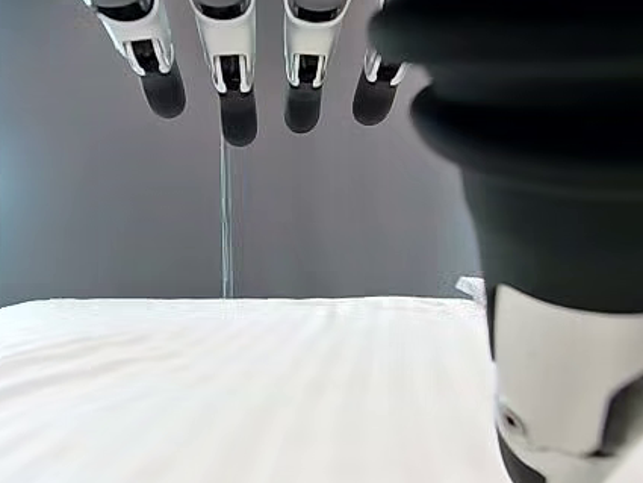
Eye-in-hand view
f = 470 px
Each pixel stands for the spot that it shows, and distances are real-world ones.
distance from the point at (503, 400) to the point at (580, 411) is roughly 13 millimeters
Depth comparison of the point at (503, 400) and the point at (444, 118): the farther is the point at (503, 400).
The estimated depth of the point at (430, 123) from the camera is 68 millimeters.
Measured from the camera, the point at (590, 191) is 56 millimeters away.
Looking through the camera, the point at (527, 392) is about 86 millimeters away.
